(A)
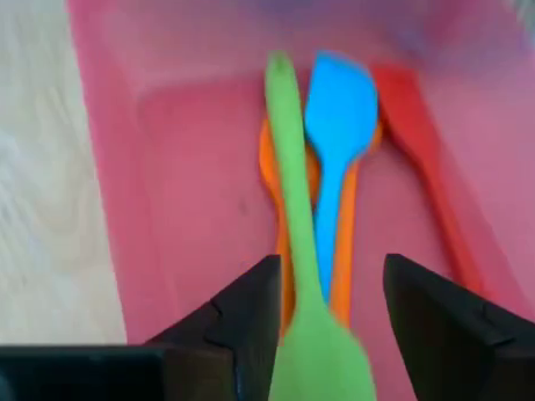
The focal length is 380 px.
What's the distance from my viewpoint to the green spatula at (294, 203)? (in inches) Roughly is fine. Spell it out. seven inches
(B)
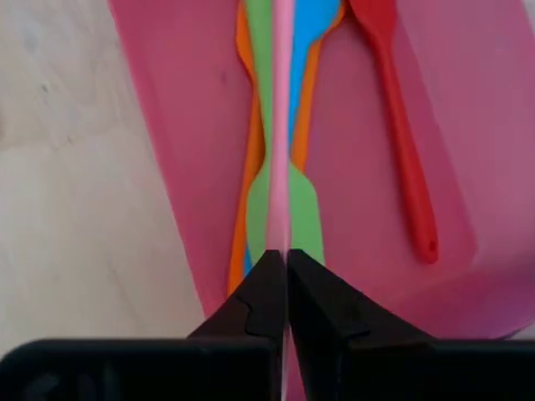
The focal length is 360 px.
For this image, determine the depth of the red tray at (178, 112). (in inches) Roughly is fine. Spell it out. eight inches
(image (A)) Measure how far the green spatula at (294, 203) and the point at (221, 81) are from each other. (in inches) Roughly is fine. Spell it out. four inches
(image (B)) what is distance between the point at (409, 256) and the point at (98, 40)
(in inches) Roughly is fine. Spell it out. nine inches
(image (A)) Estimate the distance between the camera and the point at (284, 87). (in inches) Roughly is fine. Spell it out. eight inches
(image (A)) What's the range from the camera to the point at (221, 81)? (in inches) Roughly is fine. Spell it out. nine inches
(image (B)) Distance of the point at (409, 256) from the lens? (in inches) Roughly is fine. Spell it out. nine inches
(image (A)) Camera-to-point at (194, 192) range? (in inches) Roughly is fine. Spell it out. seven inches
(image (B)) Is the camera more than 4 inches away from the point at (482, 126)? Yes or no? yes
